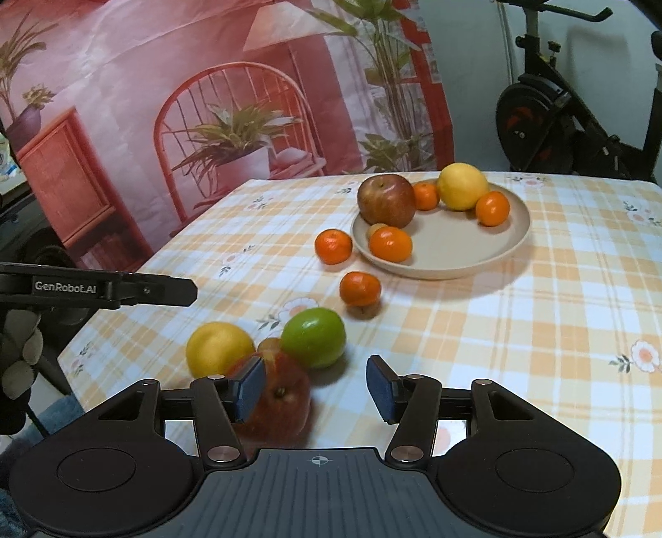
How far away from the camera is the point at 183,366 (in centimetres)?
27.5

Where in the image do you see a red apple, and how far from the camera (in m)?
(280,401), 0.166 m

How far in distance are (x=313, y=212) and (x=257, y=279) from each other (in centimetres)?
15.6

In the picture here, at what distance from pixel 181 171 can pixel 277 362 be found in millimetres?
676

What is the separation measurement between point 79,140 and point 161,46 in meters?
0.295

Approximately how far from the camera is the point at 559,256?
24.3 centimetres

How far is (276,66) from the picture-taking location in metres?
0.666

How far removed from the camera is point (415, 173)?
0.497 meters

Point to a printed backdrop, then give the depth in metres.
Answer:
(204, 102), 0.633 metres

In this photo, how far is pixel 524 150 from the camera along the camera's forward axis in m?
1.121

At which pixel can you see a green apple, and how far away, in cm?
[313, 336], 20.9 cm

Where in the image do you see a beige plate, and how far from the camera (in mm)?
[468, 252], 284 mm

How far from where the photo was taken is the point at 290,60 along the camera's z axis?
674 millimetres

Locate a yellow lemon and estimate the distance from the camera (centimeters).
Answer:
(219, 348), 21.1 centimeters

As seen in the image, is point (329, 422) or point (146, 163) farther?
point (146, 163)

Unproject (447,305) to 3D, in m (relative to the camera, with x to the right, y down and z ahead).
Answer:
(0.096, 0.029, 0.245)

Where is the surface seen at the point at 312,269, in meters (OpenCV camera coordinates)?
(-0.021, 0.000, 0.344)

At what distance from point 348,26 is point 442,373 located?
903mm

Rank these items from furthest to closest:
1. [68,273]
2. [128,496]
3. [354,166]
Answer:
[354,166] → [68,273] → [128,496]

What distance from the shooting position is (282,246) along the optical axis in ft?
1.339

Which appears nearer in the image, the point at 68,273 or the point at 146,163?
the point at 68,273

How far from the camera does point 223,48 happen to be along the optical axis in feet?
1.922
